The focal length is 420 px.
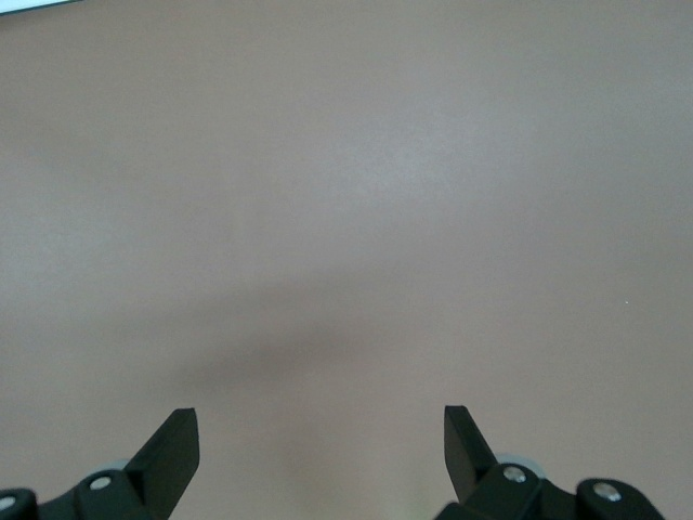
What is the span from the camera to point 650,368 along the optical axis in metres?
0.652

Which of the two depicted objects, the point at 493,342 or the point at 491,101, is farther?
the point at 493,342

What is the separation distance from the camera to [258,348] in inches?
25.95

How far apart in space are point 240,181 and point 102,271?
26.0 cm

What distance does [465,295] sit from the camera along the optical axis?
0.643 m

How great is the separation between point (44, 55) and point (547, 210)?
2.542 feet

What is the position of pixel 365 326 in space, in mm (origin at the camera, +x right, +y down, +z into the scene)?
(25, 101, 652)

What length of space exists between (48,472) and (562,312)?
87.4 cm

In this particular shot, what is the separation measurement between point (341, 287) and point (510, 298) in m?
0.260

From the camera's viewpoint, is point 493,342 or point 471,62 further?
point 493,342

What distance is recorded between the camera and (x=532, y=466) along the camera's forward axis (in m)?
0.676

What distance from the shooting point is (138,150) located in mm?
623

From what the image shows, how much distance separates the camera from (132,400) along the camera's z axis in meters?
0.672

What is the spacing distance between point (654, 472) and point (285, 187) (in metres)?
0.746

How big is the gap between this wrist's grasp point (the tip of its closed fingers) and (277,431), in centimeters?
56.4

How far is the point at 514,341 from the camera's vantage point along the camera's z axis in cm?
64.9

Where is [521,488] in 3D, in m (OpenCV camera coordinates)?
(0.041, 0.055, 0.100)

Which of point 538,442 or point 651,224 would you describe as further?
point 538,442

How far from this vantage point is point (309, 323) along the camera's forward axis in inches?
25.71

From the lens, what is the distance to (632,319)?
64.2 centimetres

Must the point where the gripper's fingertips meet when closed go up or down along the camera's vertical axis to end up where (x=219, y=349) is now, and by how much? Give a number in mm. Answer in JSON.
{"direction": "down", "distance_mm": 79}

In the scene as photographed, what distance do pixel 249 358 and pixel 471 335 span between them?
349 millimetres

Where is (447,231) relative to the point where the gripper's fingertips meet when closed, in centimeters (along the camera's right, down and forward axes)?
(16.0, -10.6, 46.9)

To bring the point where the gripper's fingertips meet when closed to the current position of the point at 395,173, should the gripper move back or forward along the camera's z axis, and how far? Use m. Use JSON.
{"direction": "forward", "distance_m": 0.461}

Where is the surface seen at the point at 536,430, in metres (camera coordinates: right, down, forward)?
(0.300, 0.271, 0.667)
